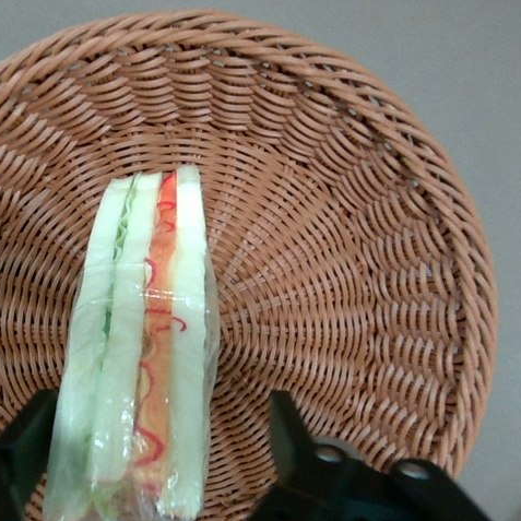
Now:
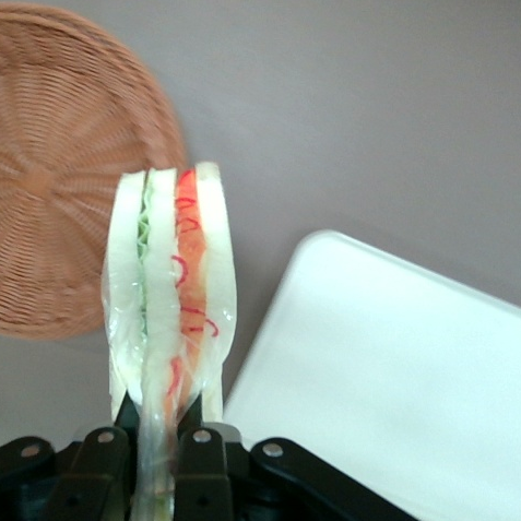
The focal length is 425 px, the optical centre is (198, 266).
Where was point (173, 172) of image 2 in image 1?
moved
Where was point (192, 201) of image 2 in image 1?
moved
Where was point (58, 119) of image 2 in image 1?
[240, 230]
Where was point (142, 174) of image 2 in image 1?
moved
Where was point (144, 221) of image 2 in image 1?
moved
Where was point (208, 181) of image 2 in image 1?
moved
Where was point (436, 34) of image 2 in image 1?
out of view
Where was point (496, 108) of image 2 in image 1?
out of view
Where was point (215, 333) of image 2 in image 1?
moved
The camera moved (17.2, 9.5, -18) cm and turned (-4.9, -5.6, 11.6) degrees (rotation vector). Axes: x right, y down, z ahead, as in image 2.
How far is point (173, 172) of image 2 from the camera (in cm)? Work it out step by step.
Same point in image 1: it moved, so can't triangulate
Depth by eye ~ 18.6 cm
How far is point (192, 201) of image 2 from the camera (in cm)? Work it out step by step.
Same point in image 1: it moved, so can't triangulate
Depth by eye ~ 17.3 cm
